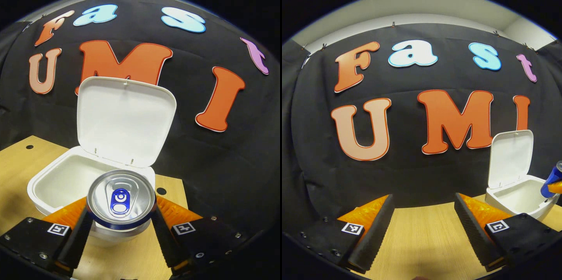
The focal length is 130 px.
Between the blue pop can at <120, 198> and the white desktop bin at <57, 186>, the lens is nearest to the blue pop can.
Looking at the spot at pixel <32, 212> and the spot at pixel <84, 205>, the one further back is the spot at pixel <32, 212>.
Measured from the camera, the farther of the spot at pixel <119, 81> and the spot at pixel <82, 145> is the spot at pixel <82, 145>.
The distance from the camera to the spot at pixel <154, 212> is 10.6 cm.
From the camera's viewpoint, the closer of the spot at pixel <137, 126> and the spot at pixel <165, 162> is the spot at pixel <137, 126>.
